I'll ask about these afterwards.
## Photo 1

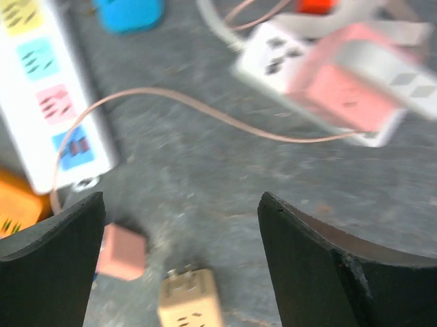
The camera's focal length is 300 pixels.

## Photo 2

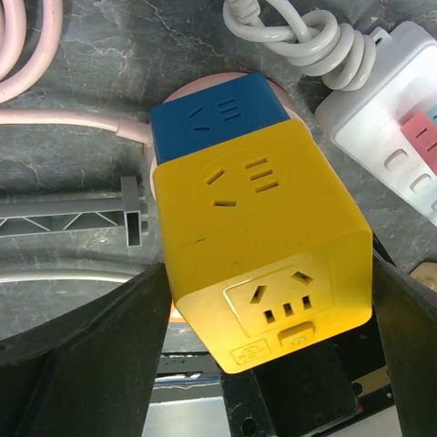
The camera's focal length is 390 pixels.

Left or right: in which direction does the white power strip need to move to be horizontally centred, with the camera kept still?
Left
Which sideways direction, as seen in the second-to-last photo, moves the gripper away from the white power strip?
Right
